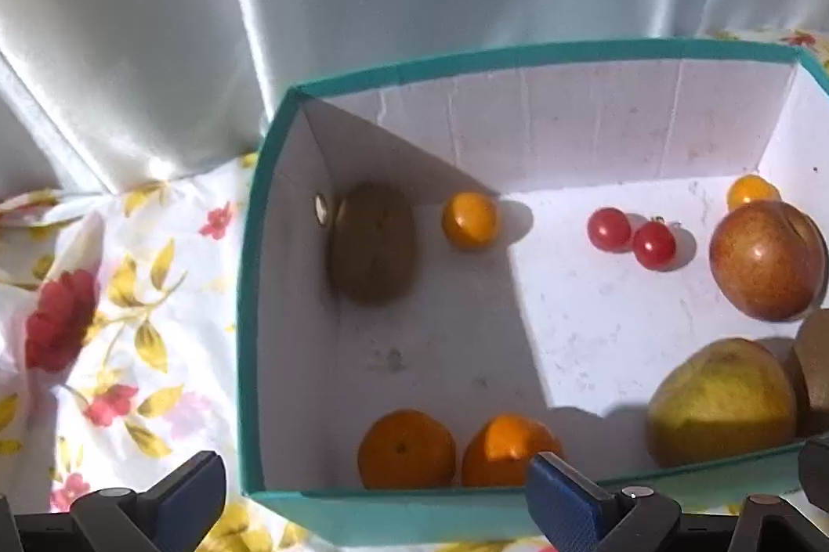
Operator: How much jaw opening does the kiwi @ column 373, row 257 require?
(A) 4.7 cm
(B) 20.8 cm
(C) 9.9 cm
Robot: A
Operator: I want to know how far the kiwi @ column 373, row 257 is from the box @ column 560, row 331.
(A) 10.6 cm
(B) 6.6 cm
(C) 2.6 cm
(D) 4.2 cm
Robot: A
